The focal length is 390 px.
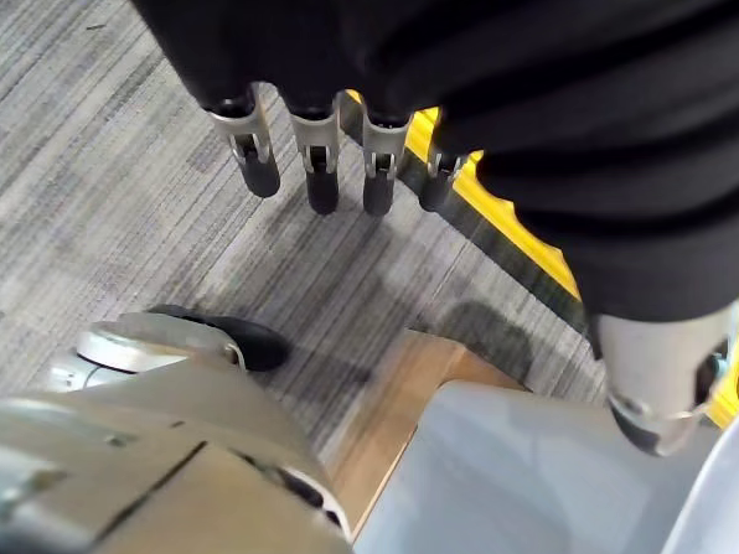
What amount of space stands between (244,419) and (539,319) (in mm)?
601

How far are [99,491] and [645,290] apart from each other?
12.8 cm

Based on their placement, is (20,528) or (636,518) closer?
(20,528)

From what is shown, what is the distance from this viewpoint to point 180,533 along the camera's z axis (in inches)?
3.63

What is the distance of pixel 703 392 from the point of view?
2.98 inches

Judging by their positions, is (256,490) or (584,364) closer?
(256,490)

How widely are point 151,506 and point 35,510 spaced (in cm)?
2.4

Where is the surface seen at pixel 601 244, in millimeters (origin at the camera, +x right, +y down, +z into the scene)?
(37, -5, 62)

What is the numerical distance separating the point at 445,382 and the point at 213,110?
39.2cm

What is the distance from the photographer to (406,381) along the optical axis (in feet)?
1.69

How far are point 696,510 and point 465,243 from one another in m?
0.51

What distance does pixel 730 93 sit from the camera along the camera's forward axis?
0.145 feet

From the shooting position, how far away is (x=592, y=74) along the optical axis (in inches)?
1.88

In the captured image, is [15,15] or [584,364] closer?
[15,15]

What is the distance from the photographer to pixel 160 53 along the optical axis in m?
0.54

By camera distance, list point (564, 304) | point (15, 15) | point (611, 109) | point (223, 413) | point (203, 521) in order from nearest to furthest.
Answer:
point (611, 109) → point (203, 521) → point (223, 413) → point (15, 15) → point (564, 304)

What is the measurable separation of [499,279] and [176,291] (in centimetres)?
49.8

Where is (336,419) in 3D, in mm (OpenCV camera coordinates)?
(-52, 223, 587)

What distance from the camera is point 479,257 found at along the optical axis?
2.106 ft

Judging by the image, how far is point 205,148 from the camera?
548 mm

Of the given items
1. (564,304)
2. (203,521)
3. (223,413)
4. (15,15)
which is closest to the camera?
(203,521)

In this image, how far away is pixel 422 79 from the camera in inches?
2.52

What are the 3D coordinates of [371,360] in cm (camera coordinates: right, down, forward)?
(0.2, 13.2, 60.1)
